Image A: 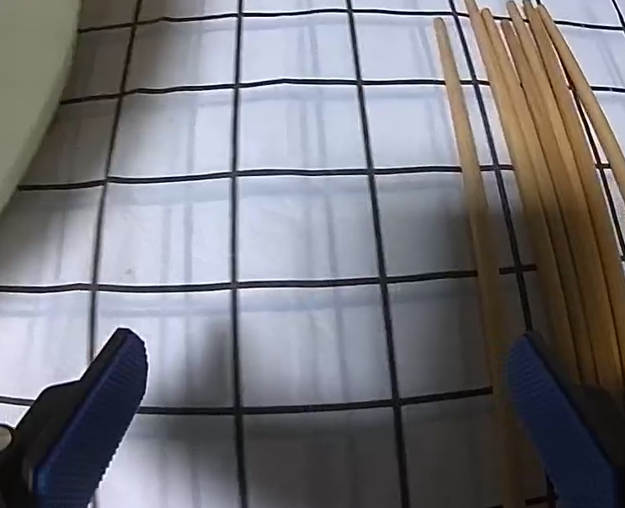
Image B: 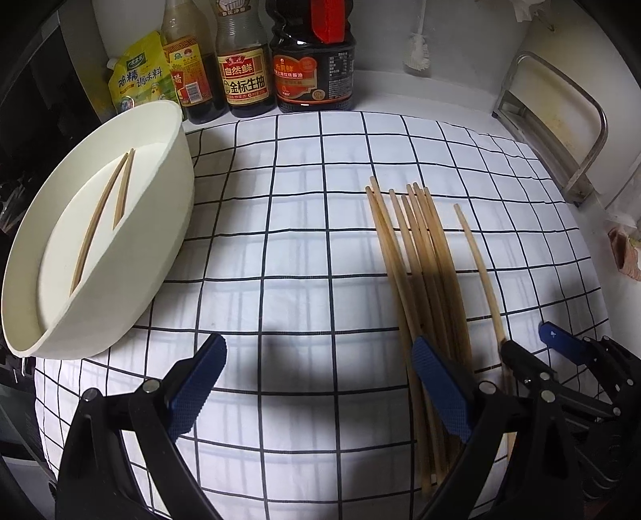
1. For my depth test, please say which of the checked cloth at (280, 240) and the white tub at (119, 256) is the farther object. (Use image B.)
The checked cloth
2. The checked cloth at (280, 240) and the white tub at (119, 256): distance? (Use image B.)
~5 inches
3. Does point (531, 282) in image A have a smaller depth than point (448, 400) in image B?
No
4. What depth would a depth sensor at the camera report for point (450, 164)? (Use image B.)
~8 inches
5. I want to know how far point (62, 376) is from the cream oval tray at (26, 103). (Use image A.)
~3 inches
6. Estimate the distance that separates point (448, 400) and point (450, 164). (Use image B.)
~9 inches
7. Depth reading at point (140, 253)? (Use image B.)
~5 inches
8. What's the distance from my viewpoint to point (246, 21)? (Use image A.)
~8 inches
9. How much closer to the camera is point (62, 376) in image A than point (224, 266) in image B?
1 inch
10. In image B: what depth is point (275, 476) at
~4 inches
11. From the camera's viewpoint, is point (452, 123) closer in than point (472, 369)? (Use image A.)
No
